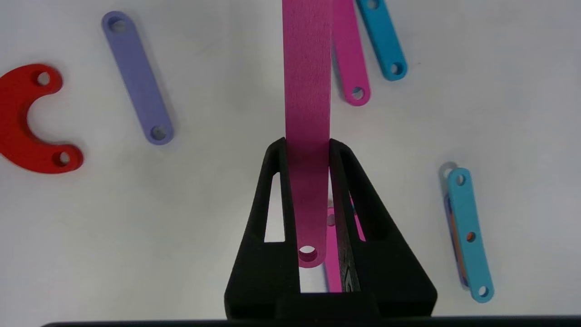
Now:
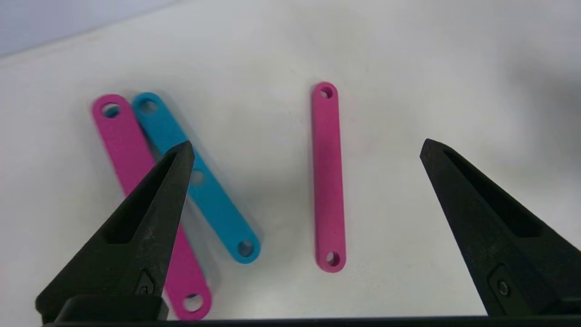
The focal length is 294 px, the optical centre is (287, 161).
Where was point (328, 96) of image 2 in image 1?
out of view
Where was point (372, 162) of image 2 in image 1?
[503, 37]
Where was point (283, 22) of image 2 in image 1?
out of view
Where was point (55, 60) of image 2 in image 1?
out of view
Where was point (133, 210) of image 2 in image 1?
on the gripper
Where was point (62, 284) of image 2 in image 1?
on the gripper
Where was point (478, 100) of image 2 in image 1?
out of view
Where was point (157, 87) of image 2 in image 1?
out of view
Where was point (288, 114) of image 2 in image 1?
out of view
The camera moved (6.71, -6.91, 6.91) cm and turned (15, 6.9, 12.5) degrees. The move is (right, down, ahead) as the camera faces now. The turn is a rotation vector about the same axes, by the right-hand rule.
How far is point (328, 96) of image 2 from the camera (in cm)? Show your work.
In image 1: out of view, so can't triangulate
Depth by eye ≈ 21.4 cm
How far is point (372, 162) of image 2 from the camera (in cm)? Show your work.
In image 1: (503, 37)
Lens distortion: small
With the camera's turn undone = (503, 37) rotated by (-15, -6.9, -12.5) degrees = (419, 92)
Shift in y = 92 - 162 = -70 px
Pixels from centre = 92 - 161 = -69 px
Depth = (focal length × move down - pixels from centre × move ahead) / shift = (294 × (-6.91) - (-69) × 6.91) / (-70) = (-2031.54 - (-476.79)) / (-70) = -1554.75 / (-70) = 22.2 cm
